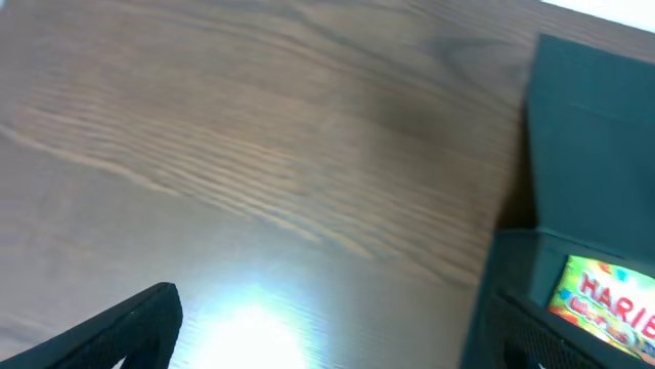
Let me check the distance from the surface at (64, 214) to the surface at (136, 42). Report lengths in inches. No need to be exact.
8 inches.
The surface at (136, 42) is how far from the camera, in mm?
389 millimeters.
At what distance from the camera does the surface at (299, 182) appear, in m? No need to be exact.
0.37 meters.
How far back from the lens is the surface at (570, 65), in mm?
386 millimeters.
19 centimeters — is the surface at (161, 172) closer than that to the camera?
No.
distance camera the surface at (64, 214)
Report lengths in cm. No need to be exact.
36 centimeters.
